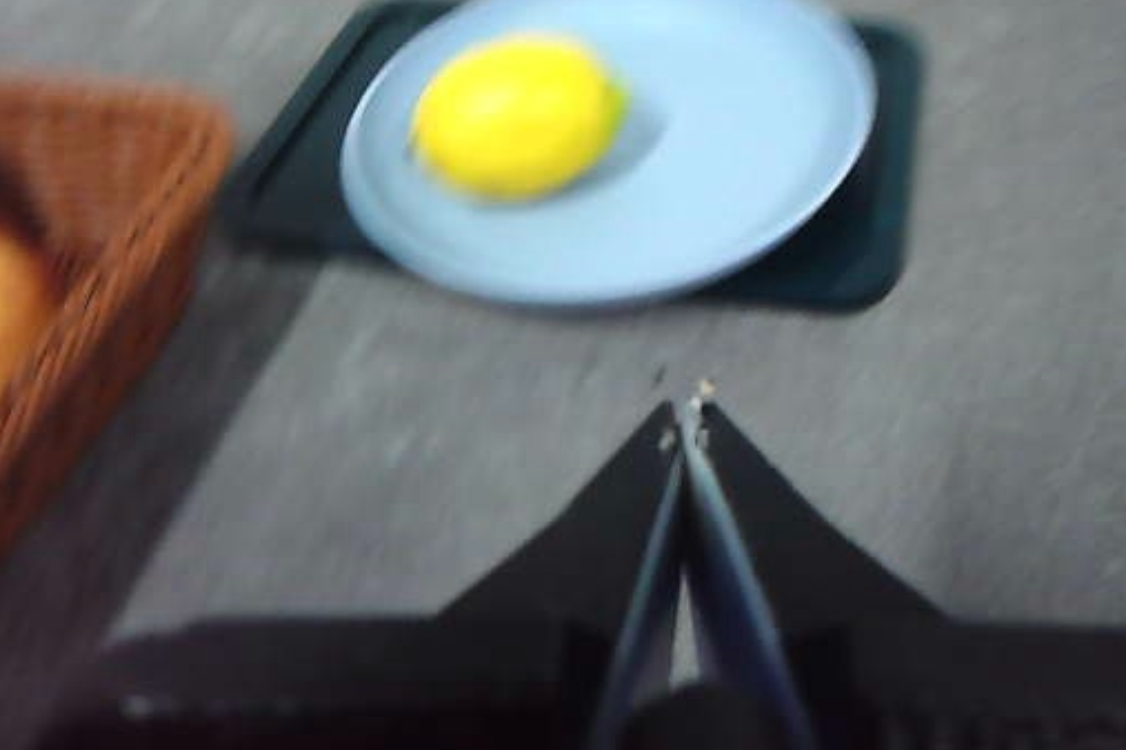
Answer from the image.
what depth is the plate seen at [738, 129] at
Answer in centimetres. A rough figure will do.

40 cm

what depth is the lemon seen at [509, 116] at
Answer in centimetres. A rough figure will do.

35 cm

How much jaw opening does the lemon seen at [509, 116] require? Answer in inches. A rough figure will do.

3 in

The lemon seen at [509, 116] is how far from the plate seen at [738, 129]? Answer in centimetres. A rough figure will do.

10 cm

